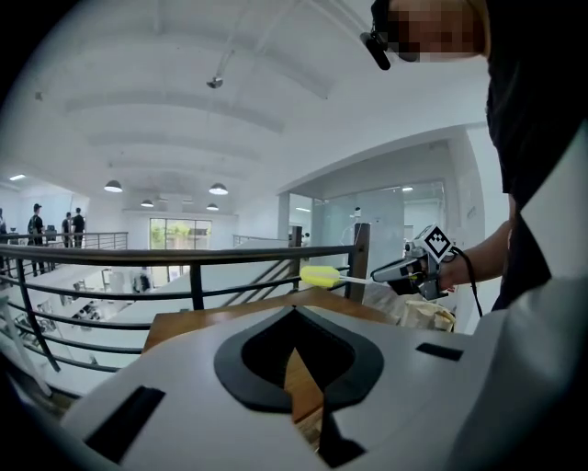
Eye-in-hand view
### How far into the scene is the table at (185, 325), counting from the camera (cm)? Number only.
45

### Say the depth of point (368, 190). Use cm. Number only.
340

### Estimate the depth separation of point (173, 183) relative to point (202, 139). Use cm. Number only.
146

